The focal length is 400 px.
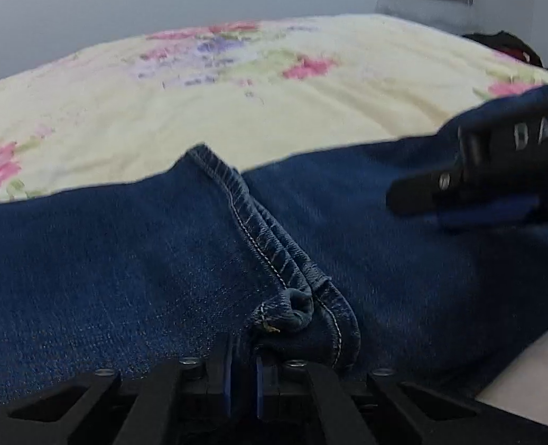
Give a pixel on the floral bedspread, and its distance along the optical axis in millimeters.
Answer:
[77, 110], 476 millimeters

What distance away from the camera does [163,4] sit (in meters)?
1.74

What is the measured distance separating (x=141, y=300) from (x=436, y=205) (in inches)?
6.14

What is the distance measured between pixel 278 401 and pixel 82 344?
99 millimetres

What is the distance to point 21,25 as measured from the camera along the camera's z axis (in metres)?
1.49

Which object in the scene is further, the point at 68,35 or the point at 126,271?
the point at 68,35

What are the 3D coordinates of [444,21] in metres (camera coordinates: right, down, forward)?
(1.250, -1.472, 2.408)

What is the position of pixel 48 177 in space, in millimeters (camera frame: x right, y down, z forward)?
(-213, -46, 329)

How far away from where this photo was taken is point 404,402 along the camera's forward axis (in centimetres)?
7.8

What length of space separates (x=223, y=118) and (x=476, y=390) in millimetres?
352

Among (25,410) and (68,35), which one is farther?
(68,35)

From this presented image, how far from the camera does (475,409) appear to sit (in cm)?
7.1

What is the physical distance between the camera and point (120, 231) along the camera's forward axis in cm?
20.6

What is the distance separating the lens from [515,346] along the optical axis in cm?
14.8

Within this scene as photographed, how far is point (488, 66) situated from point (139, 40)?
790mm

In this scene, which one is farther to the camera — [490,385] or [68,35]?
[68,35]

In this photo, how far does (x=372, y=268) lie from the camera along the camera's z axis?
7.27 inches

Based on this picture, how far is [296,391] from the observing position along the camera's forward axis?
0.10 meters

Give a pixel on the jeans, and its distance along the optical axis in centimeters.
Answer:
(87,279), 18.0 centimeters
